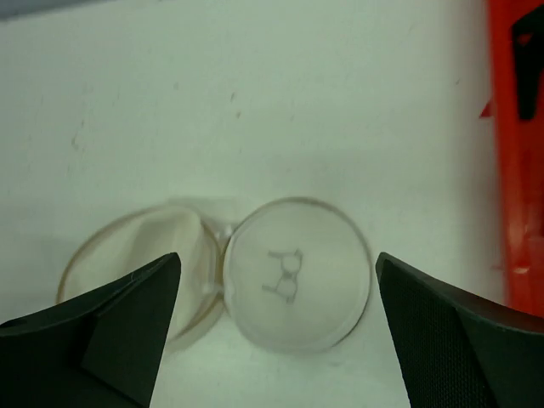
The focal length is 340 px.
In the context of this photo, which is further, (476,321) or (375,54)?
(375,54)

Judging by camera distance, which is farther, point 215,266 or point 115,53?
point 115,53

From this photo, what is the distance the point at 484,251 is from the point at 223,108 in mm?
332

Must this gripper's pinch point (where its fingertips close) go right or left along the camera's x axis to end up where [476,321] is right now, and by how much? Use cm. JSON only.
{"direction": "right", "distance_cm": 4.6}

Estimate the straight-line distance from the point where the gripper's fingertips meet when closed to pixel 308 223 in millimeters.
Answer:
223

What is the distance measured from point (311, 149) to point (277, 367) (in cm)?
24.3

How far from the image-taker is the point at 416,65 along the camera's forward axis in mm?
359

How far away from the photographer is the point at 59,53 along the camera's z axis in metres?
0.534

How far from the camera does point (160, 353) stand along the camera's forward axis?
4.93 inches

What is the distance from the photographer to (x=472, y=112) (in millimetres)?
335

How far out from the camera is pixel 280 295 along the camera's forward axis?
0.367 meters

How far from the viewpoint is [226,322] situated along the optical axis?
382 mm

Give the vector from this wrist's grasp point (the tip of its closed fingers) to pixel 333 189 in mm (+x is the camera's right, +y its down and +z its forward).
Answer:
(61, -40, 218)

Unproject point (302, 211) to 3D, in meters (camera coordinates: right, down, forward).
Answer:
(0.026, 0.002, 0.374)

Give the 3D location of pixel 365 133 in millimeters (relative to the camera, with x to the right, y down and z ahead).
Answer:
(94, -83, 365)

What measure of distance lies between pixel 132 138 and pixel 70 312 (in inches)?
17.03

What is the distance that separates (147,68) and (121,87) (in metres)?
0.050

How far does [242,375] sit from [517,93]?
0.405 metres

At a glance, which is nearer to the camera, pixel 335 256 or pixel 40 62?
pixel 335 256

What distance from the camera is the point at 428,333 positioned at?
9.6 cm

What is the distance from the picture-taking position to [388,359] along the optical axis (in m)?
0.325

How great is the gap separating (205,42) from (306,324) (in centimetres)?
38.1

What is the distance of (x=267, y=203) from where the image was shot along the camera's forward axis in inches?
15.28

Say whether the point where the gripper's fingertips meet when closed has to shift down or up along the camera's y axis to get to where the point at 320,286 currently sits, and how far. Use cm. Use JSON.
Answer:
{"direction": "down", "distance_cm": 6.4}

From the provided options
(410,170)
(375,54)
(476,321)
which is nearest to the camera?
(476,321)

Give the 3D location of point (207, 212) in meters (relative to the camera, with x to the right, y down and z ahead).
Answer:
(-0.087, 0.003, 0.410)

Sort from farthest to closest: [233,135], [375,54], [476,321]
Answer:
[233,135]
[375,54]
[476,321]
